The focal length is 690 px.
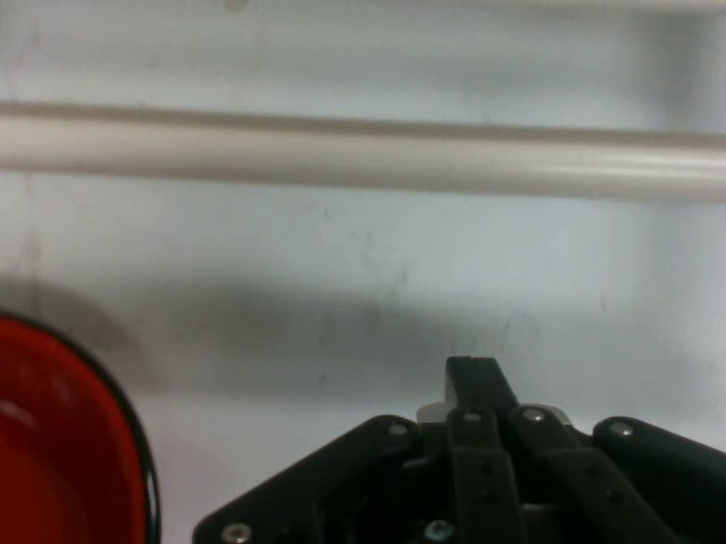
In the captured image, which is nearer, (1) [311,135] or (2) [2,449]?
(1) [311,135]

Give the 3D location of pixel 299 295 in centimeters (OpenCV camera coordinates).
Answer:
(-2.8, 1.0, 30.0)

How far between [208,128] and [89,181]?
0.146m

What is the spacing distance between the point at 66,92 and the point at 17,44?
42mm

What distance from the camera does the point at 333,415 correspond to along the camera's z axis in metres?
0.280

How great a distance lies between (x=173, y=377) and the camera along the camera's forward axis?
28.6cm

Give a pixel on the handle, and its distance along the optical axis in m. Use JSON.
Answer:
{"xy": [364, 152], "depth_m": 0.197}

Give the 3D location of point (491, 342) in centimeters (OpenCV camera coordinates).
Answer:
(5.4, 3.0, 29.1)

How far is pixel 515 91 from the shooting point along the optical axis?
0.342 m

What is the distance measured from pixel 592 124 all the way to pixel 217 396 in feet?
0.711

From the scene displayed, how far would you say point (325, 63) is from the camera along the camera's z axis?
34.9cm

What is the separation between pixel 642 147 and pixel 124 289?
0.216m

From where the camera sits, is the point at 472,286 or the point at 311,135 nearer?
the point at 311,135

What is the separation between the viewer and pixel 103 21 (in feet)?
1.178

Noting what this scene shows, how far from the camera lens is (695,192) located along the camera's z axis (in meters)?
0.196

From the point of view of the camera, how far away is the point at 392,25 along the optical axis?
14.09 inches

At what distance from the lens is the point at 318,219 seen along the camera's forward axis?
31.4 cm

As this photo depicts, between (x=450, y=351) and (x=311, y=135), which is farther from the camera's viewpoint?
(x=450, y=351)

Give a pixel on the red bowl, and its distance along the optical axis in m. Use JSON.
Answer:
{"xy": [57, 443], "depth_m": 0.252}
